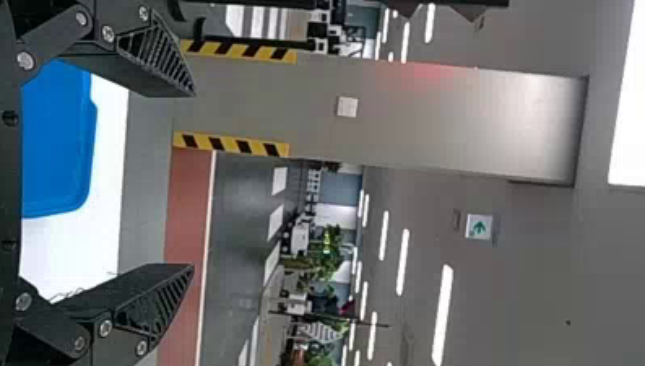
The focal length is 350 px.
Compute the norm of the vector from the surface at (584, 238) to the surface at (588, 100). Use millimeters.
855 millimeters.
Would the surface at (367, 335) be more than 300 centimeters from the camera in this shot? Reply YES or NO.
YES.
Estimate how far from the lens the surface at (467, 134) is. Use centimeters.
224.3 centimeters.
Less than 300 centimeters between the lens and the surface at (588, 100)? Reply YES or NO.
YES.
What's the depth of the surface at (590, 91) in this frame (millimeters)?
2180 millimeters.
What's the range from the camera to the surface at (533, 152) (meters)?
2.239 meters.
